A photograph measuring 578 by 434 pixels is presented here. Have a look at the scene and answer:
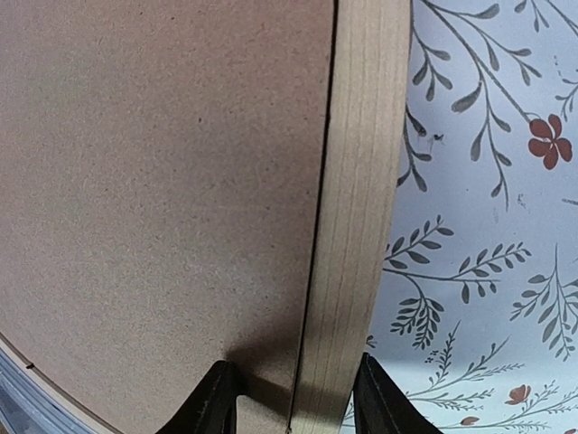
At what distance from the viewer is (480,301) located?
0.092 metres

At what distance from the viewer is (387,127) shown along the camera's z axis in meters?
0.074

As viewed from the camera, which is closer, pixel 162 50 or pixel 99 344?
pixel 162 50

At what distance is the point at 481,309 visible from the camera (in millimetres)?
92

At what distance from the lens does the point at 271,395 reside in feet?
0.340

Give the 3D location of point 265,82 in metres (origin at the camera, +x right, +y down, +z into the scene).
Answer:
(-0.007, -0.038, 0.083)

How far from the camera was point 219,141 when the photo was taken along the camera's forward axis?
9.0 cm

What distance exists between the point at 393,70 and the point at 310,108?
0.081ft

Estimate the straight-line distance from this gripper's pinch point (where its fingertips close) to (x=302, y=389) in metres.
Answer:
0.011

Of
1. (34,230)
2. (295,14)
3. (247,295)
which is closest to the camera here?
(295,14)

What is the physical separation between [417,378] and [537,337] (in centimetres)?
5.2

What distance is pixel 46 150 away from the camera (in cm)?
11.7

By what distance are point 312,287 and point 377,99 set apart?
2.20 inches

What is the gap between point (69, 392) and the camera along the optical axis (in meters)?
0.162

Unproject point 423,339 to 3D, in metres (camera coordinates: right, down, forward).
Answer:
(0.049, 0.045, 0.100)

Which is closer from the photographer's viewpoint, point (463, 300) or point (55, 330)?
point (463, 300)

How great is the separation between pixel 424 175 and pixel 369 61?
3.9 centimetres

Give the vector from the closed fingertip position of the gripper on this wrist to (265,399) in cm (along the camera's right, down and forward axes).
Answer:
(-1.1, 1.9, 1.2)

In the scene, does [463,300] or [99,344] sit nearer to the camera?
[463,300]

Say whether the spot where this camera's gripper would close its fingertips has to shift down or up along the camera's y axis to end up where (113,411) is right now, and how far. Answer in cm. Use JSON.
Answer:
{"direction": "down", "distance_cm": 7.3}

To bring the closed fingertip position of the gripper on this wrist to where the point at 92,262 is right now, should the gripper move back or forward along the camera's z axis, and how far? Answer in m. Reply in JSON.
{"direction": "forward", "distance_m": 0.026}

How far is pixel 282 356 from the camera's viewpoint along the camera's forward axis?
3.84 inches

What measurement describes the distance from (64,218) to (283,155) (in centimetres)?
11.3

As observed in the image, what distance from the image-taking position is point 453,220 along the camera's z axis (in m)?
0.090

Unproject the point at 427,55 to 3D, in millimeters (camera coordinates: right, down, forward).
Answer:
(43, -50, 82)

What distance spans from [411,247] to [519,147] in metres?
0.050

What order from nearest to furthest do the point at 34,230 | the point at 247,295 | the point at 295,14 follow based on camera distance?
the point at 295,14 → the point at 247,295 → the point at 34,230
